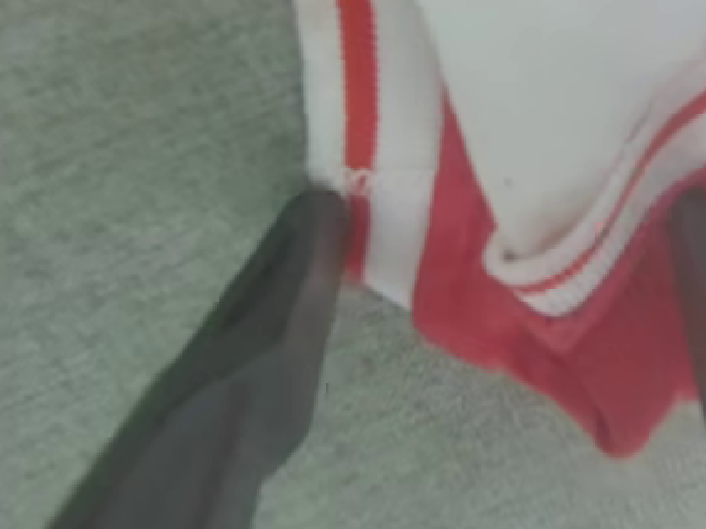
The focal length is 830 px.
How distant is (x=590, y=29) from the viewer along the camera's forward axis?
0.089 metres

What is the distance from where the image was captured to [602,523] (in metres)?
0.135

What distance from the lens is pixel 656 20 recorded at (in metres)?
0.089

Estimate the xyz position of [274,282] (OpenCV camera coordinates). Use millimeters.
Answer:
(-8, 2, 90)

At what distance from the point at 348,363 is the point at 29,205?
4.2cm

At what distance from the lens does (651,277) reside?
0.343 ft

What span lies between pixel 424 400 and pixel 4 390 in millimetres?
52

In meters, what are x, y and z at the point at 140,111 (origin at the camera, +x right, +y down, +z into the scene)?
(-0.023, -0.017, 0.095)

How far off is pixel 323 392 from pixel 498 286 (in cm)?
2.8

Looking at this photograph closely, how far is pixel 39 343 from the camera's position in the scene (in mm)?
111

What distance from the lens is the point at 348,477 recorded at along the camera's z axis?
0.125m

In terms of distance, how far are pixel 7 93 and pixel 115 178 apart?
0.045 feet

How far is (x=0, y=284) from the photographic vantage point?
10.6 centimetres

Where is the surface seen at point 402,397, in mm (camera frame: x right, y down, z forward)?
(7, 18, 117)

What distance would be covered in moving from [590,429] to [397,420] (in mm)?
27

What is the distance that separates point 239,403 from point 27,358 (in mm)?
43

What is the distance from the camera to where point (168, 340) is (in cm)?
11.0

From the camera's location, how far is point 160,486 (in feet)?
0.242
